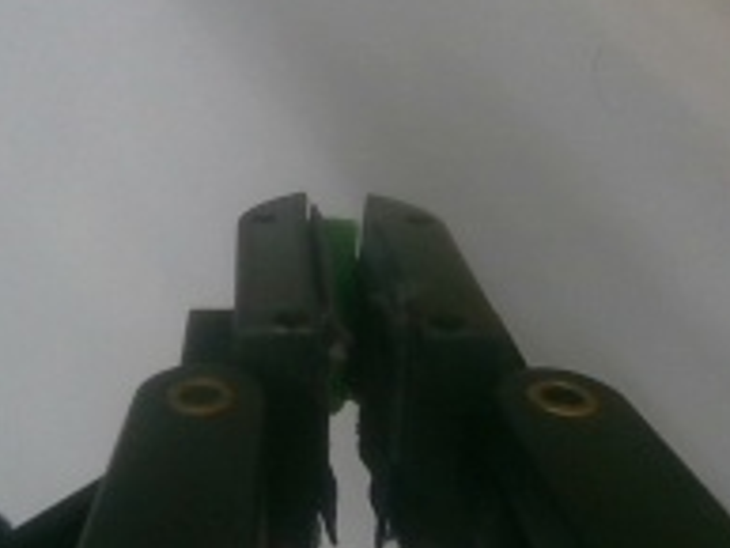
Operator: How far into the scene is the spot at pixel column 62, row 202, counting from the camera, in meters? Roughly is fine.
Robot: Approx. 0.21 meters.
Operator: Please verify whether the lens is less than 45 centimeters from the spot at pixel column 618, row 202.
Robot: Yes.
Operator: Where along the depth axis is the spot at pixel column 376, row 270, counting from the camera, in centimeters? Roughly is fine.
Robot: Approx. 10 centimeters.
